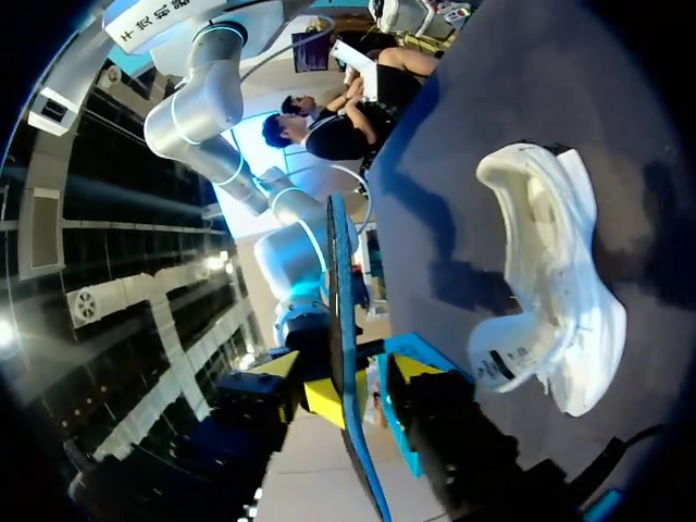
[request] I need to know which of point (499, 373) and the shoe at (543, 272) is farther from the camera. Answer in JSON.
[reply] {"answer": "shoe at (543, 272)"}
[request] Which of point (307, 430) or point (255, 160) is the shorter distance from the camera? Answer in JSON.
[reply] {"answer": "point (255, 160)"}
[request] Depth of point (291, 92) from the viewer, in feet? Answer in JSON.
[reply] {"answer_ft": 6.2}
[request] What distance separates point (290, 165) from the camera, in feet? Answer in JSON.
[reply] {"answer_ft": 6.1}
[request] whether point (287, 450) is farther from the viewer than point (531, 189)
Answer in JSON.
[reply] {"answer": true}
